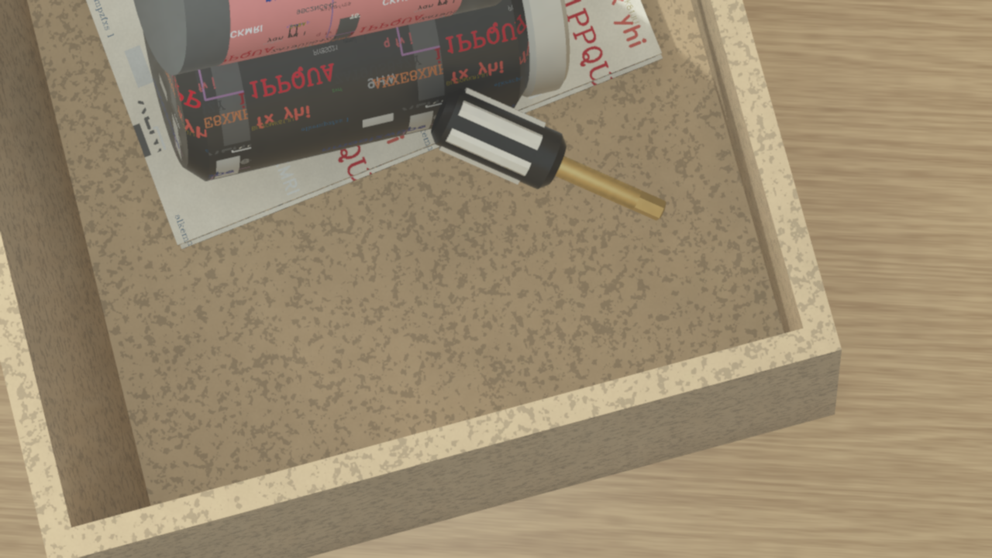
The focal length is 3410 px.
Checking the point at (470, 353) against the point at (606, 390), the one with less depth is the point at (606, 390).
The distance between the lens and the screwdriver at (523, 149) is 1.18 meters.
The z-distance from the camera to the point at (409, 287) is 1.26 meters.
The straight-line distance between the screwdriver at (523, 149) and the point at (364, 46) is 0.07 meters.
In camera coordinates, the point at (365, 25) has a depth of 1.13 meters.
